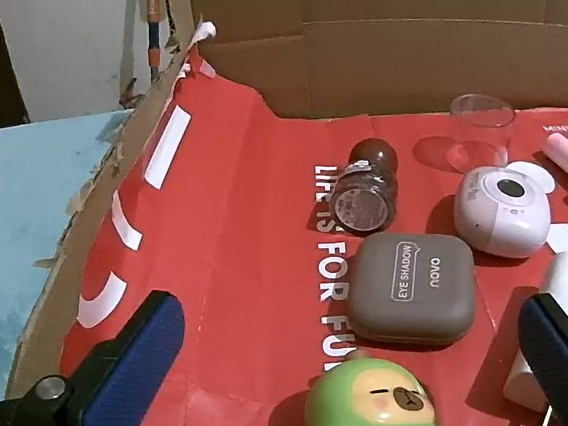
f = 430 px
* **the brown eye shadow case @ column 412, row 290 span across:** 0.047 m
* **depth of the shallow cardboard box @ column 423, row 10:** 0.256 m
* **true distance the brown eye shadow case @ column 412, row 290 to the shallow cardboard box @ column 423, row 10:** 0.180 m
